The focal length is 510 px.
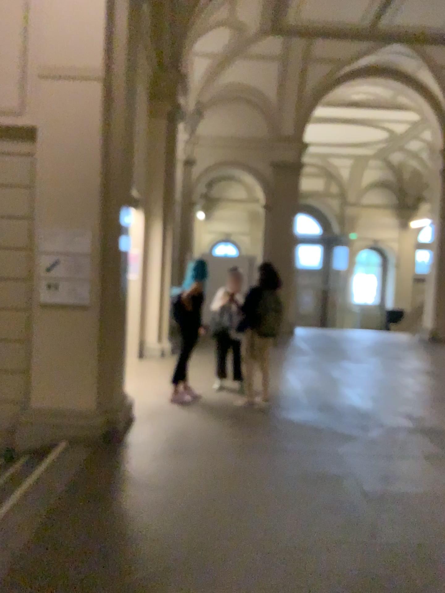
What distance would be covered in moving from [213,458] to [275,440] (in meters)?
0.73

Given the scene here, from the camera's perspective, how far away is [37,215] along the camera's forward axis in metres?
4.35

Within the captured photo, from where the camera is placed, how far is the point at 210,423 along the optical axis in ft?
16.2

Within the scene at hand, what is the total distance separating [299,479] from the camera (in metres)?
3.76

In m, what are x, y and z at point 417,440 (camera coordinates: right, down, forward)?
(1.79, 1.34, 4.68)

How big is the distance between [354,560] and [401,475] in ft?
4.46

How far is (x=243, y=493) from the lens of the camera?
349 centimetres

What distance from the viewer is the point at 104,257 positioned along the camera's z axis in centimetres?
447

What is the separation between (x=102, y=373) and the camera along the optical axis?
460 cm

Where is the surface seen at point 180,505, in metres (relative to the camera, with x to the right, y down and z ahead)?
(-0.28, 1.36, 3.28)

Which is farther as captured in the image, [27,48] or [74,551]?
[27,48]

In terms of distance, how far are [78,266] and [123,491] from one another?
1.91m

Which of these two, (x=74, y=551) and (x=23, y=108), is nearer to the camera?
(x=74, y=551)

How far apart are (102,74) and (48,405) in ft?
9.51

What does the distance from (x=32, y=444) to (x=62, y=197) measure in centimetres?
214

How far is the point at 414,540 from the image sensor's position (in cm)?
301

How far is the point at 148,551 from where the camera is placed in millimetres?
2732

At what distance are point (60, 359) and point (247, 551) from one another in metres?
2.41

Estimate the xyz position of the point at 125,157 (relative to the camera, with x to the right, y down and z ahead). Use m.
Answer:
(-0.91, -1.27, 4.69)

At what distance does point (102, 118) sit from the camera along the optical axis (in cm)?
436
